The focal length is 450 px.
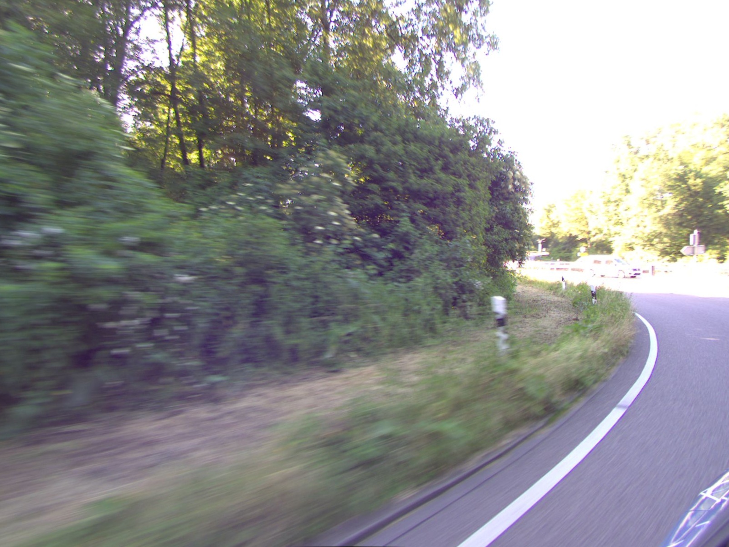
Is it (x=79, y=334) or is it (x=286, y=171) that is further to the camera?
(x=286, y=171)

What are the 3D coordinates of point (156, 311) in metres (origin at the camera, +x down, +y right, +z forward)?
(0.49, -2.78, 5.95)

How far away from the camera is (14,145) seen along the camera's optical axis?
598 cm

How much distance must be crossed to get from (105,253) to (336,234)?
253 inches

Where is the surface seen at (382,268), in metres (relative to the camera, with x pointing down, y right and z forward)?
(-0.13, 0.46, 11.59)

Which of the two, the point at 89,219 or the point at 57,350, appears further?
the point at 89,219

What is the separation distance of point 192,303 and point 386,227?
6.74 meters

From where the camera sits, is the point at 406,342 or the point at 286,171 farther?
the point at 286,171

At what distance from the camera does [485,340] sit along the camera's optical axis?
32.8 ft

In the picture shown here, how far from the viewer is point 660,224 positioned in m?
62.5

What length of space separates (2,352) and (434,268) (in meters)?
8.51

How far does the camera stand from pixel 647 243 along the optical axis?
69472mm

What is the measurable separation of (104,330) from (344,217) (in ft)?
20.8

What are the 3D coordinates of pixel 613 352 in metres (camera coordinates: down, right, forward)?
(1.30, 4.23, 7.85)

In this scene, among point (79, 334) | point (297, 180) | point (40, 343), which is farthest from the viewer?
point (297, 180)

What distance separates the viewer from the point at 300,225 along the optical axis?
1040 cm

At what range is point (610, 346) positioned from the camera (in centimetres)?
767

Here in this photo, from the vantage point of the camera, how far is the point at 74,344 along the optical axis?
504 cm

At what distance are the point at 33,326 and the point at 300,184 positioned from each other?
252 inches

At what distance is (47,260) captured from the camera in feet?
14.0

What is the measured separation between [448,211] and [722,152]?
80557 mm

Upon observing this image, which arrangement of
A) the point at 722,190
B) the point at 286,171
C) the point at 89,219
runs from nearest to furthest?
the point at 89,219 < the point at 286,171 < the point at 722,190

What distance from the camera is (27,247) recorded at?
5.08m
